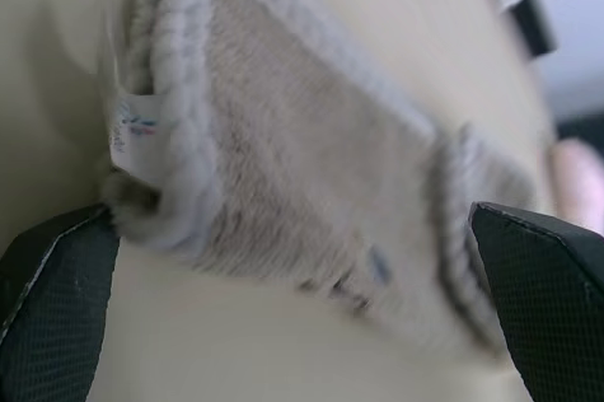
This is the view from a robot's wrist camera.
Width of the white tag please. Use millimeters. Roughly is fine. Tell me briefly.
Best guess: 10 mm.

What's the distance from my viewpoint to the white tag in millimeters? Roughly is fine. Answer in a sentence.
It's 90 mm away.

